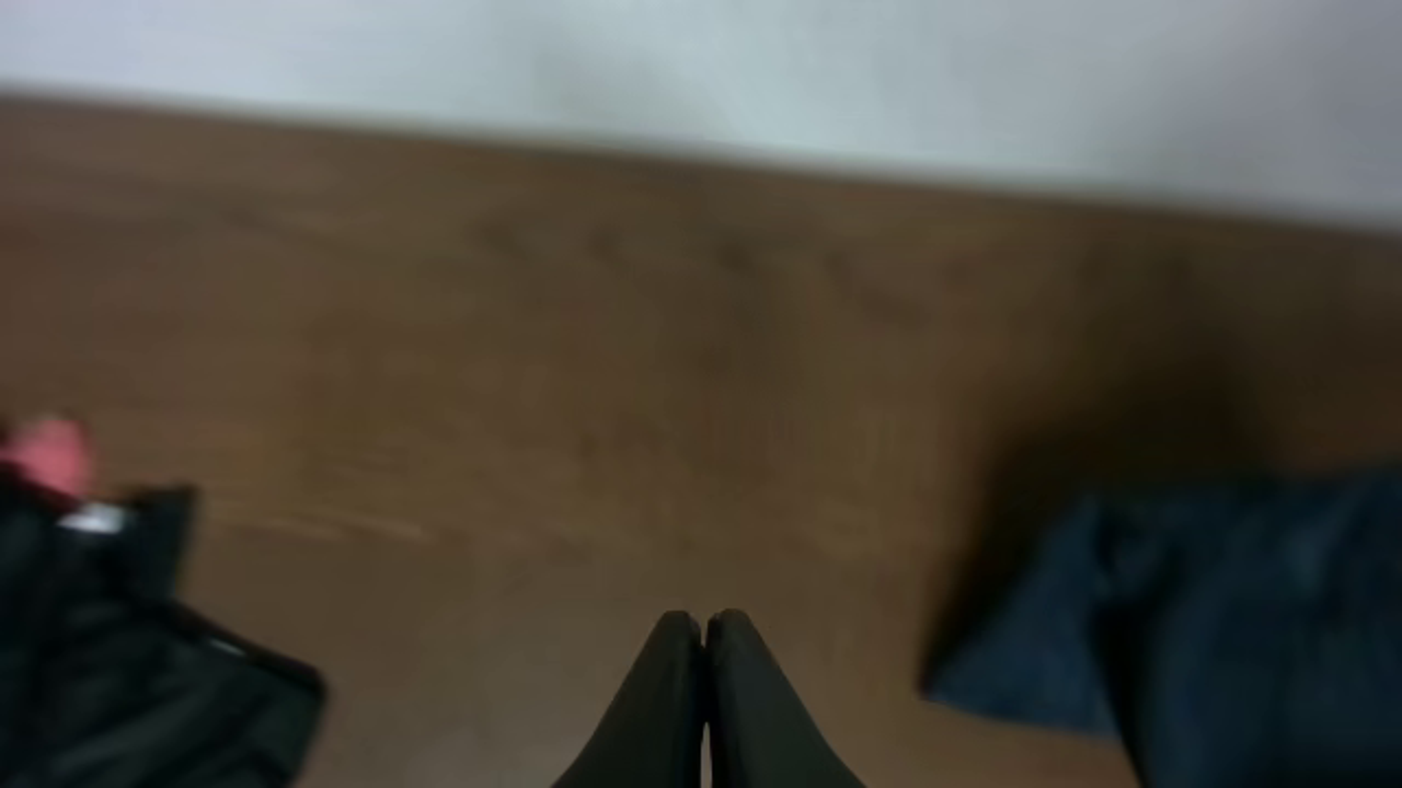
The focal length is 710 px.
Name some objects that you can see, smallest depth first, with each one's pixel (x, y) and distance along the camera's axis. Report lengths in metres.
dark blue cloth: [1238, 635], 0.466 m
pink object: [51, 452], 0.478 m

